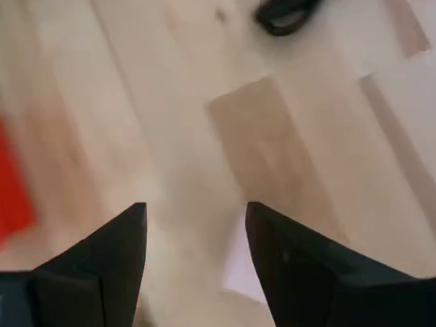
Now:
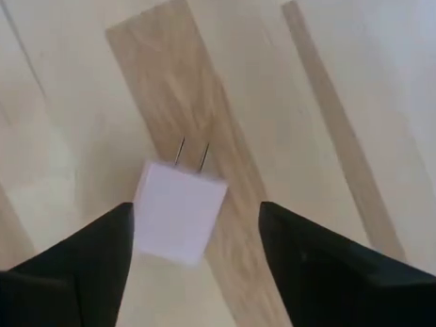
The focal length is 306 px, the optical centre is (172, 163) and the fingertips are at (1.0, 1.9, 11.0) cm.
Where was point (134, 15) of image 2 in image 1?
[229, 91]
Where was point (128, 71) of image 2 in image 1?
[223, 137]
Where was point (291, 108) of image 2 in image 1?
[372, 169]
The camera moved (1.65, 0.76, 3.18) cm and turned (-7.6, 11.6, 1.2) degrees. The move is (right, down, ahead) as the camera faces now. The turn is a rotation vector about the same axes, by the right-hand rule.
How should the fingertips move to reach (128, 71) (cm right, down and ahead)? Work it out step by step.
Match in image 1: (223, 137)
Lens distortion: small
Without the rotation = (223, 137) rotated by (7.6, -11.6, -1.2) degrees = (160, 95)
Parallax in x = 160 - 128 = 32 px
Pixels from centre = 160 - 172 = -12 px
Depth = (focal length * move right - pixels from centre * move ahead) / parallax = (306 * 1.65 - (-12) * 3.18) / 32 = (504.9 - (-38.16)) / 32 = 543.06 / 32 = 17.0 cm
Right of the camera = (x - centre x) * depth / focal length = (128 - 172) * 17.0 / 306 = -2.4 cm
Down from the camera = (y - centre y) * depth / focal length = (71 - 163) * 17.0 / 306 = -5.1 cm
From the fingertips = (right, down, depth) - fingertips = (-2.4, -5.1, 17.0) - (1.0, 1.9, 11.0) = (-3.4, -7.0, 6.0) cm
Between the fingers? no
